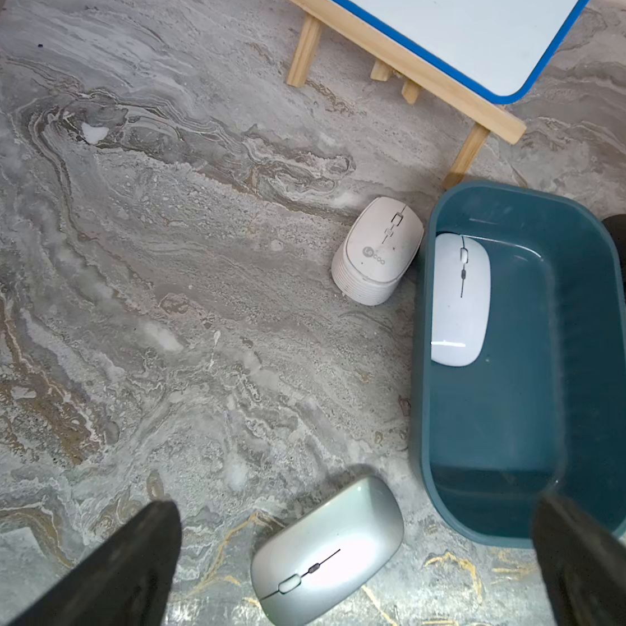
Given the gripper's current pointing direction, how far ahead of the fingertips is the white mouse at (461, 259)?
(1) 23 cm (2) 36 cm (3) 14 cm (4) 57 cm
(1)
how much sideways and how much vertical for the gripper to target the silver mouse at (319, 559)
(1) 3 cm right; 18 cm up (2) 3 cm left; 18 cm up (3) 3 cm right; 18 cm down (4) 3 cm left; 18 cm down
(4)
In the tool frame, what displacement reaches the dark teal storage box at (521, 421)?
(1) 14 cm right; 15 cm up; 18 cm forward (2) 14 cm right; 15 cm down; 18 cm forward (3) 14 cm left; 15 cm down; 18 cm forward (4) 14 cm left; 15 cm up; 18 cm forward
(2)
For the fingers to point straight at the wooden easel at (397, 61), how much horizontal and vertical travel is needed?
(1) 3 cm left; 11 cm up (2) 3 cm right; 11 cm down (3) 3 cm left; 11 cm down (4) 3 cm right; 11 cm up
(4)
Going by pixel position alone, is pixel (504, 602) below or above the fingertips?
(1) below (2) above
(1)
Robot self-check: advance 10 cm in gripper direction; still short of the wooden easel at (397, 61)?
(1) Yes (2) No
(1)
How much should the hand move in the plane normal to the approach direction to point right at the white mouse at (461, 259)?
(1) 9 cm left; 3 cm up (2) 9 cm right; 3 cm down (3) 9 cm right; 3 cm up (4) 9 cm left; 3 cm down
(2)
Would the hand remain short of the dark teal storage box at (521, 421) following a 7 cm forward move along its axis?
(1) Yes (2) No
(1)
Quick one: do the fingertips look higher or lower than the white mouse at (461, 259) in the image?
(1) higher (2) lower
(2)
